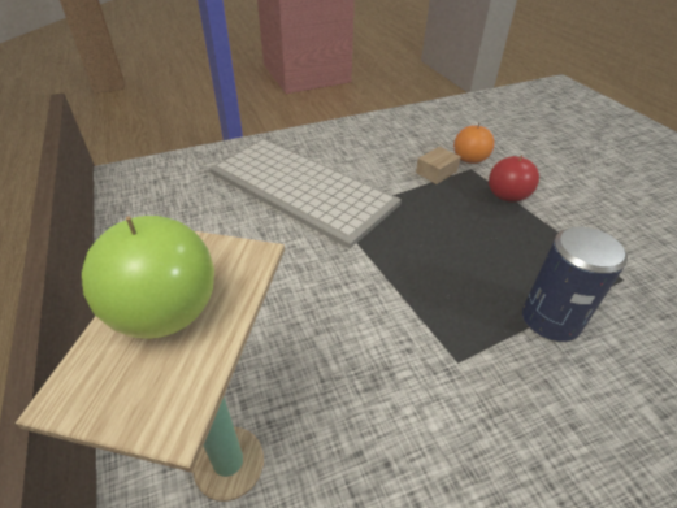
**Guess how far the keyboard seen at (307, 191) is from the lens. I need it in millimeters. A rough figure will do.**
697 mm

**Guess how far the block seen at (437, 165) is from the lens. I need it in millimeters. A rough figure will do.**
725 mm

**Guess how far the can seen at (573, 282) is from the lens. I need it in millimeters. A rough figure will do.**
455 mm

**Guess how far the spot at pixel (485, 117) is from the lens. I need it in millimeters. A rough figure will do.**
911 mm

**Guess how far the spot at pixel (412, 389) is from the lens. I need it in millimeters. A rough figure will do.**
474 mm

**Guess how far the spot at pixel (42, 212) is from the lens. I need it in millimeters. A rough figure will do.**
469 mm

